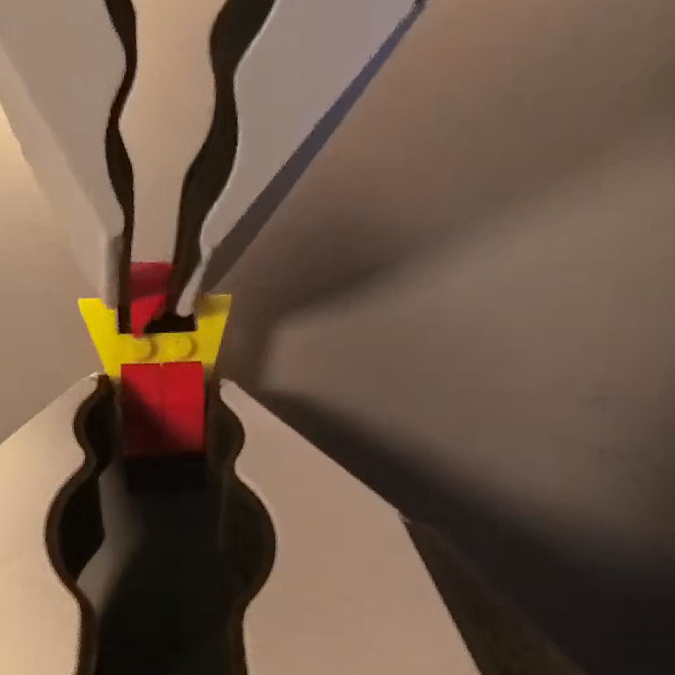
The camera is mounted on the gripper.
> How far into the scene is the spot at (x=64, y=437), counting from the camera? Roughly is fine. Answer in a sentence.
As far as I can tell, the spot at (x=64, y=437) is 10 cm from the camera.
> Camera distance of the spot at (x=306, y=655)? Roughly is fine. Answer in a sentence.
The camera is separated from the spot at (x=306, y=655) by 7 cm.
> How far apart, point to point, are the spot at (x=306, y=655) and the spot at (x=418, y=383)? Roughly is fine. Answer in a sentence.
The vector from the spot at (x=306, y=655) to the spot at (x=418, y=383) has a length of 10 cm.
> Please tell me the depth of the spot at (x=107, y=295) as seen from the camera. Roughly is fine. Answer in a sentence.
The scene depth at the spot at (x=107, y=295) is 13 cm.
